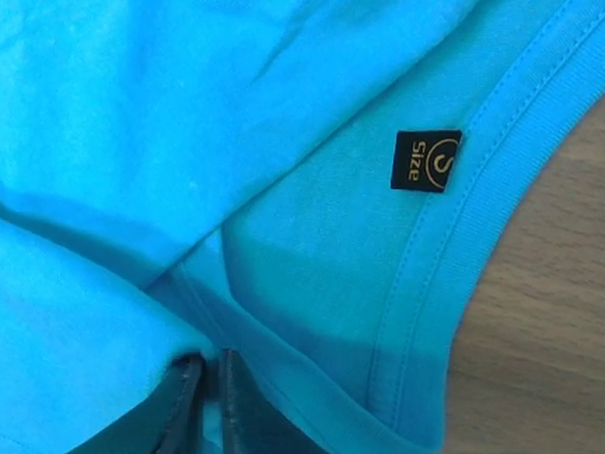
From the viewpoint of this photo, the t-shirt is 17.7 cm away.
distance from the t-shirt at x=74, y=171 to the small dark size label at x=426, y=153 is roughly 10.6 cm
For the small dark size label, the width is 1.6 cm.
From where the picture was taken, the small dark size label is about 14.9 cm away.
